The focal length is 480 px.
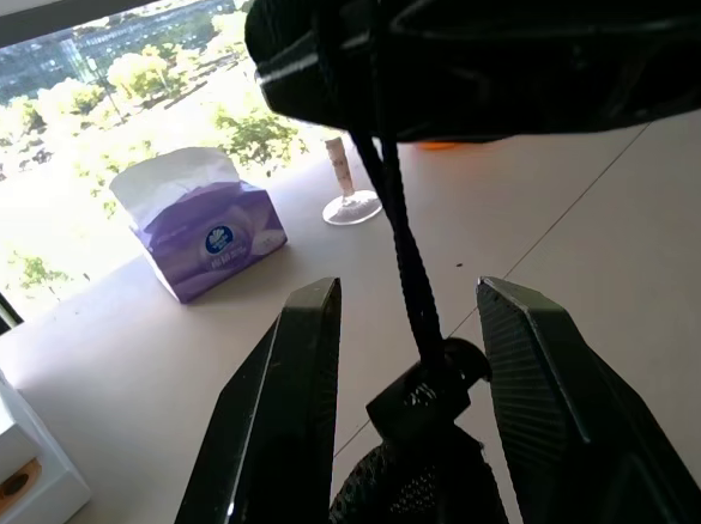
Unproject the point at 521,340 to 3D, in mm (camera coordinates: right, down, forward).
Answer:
(28, 13, 78)

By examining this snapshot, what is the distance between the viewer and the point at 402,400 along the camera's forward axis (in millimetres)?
88

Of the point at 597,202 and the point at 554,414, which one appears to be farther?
the point at 597,202

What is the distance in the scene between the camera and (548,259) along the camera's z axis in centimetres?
34.9

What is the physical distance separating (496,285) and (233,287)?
1.220 ft

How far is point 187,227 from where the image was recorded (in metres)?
0.428

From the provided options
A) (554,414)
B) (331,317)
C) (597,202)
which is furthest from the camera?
(597,202)

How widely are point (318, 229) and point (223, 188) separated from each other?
0.102 metres

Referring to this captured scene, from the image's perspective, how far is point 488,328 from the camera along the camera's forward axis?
0.098 m

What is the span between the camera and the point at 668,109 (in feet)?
0.202

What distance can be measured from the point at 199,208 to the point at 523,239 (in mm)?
282

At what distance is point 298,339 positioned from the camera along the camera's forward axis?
0.241 feet

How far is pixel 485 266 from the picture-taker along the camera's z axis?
14.22 inches

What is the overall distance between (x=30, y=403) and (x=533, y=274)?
404 millimetres

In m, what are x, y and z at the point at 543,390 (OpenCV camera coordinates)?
(0.028, 0.019, 0.068)

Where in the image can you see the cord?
[410, 266]

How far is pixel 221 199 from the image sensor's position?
1.443 feet

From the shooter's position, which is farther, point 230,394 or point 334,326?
point 334,326
